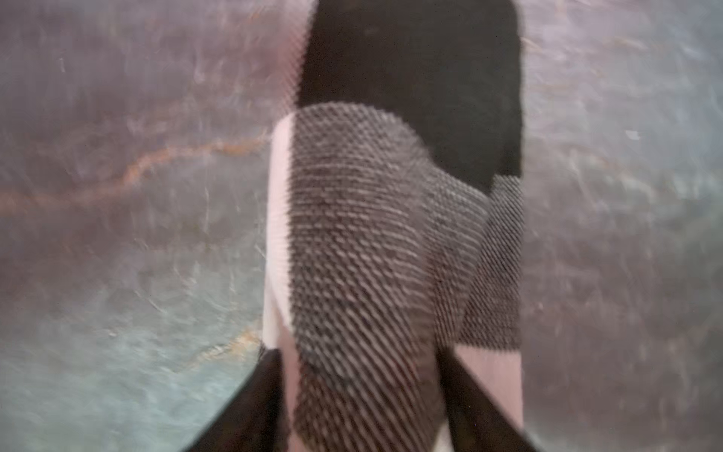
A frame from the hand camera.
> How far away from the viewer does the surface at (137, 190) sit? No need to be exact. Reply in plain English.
The z-distance from the camera to the surface at (137, 190) is 15 cm.
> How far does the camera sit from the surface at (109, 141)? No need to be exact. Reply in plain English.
The distance from the camera to the surface at (109, 141) is 16 cm.
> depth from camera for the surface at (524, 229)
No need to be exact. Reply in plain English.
The camera is separated from the surface at (524, 229) by 14 cm.
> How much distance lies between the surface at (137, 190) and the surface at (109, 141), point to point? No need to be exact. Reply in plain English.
Measured point to point, the surface at (137, 190) and the surface at (109, 141) are 4 cm apart.
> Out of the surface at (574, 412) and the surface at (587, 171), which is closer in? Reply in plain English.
Between the surface at (574, 412) and the surface at (587, 171), the one that comes first in depth is the surface at (574, 412).
